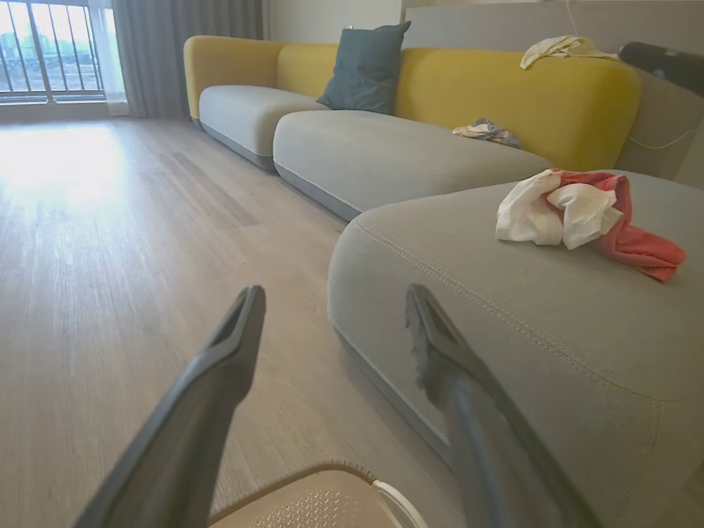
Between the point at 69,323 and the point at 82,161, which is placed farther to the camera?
the point at 82,161

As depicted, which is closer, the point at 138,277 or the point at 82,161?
the point at 138,277

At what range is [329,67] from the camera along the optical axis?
2056 millimetres

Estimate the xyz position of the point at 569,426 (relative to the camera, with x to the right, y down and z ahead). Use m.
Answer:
(0.224, 0.168, 0.373)

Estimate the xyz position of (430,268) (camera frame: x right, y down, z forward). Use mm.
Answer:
(111, 7, 520)

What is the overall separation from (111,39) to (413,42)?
2.450 metres

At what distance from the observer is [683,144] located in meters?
1.097

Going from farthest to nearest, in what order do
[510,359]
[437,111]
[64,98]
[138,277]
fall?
[64,98], [437,111], [138,277], [510,359]

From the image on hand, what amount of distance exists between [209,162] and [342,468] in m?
1.878

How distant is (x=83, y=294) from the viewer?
2.898ft

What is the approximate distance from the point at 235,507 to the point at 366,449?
287 millimetres

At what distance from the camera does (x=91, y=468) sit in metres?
0.537

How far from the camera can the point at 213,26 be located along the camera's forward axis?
2.995 meters

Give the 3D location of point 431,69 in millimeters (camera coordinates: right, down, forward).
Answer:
(340, -838, 1519)

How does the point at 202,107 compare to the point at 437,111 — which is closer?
the point at 437,111

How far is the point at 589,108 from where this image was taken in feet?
3.529

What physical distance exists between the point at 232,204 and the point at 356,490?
1.245m

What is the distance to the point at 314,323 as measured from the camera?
0.890 m

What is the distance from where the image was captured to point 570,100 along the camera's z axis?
3.639 ft

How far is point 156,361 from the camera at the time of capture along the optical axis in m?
0.728

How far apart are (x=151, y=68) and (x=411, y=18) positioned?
2230 mm

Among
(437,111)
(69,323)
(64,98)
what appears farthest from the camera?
(64,98)

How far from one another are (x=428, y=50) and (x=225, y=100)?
1179mm
